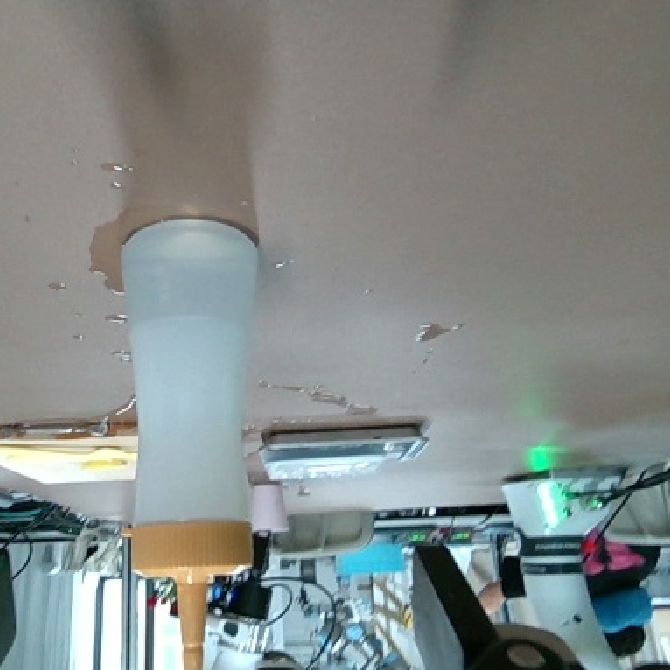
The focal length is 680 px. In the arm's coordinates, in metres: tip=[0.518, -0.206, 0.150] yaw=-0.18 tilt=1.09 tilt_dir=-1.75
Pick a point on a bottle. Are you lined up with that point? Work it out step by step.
Bottle: at (191, 390)
Going straight down, the gripper lands at: (215, 42)
Offset right in the picture ≈ -0.018 m
Offset up in the picture ≈ -0.122 m
Picture right, in the arm's axes = (cos(yaw), sin(yaw)) = (cos(-0.18), sin(-0.18)) = (0.984, -0.179)
Picture up, in the arm's axes = (-sin(yaw), cos(yaw)) = (0.179, 0.984)
Move = offset right × picture right + offset up × picture up = -0.018 × (0.984, -0.179) + (-0.122) × (0.179, 0.984) = (-0.040, -0.117) m
New position = tip + move = (0.518, -0.206) + (-0.040, -0.117) = (0.478, -0.323) m
Length of the move = √((-0.040)² + (-0.117)²) = 0.124 m
Lined up (within 0.02 m)? 0.124 ≥ 0.02, so no
